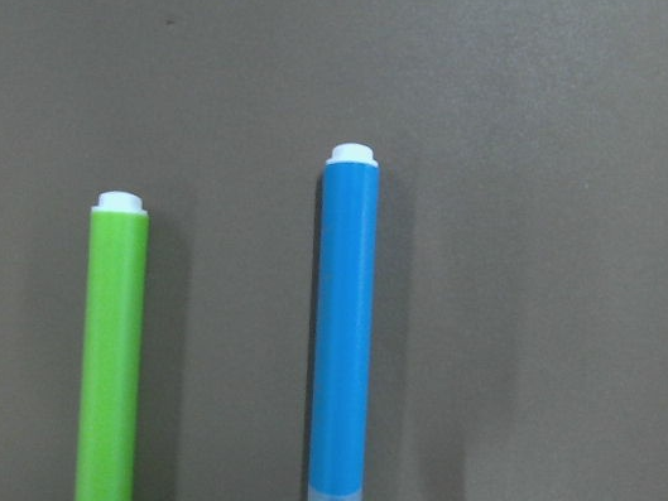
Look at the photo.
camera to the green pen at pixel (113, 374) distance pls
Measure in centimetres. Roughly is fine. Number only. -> 16
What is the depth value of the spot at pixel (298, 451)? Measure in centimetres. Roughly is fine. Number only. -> 17
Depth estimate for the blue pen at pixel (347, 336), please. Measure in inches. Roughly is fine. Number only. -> 6
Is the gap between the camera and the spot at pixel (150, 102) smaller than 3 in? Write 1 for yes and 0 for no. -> 0
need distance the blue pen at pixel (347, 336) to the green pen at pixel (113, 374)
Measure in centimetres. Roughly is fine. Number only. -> 7
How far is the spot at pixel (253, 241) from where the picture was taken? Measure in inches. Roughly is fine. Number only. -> 7
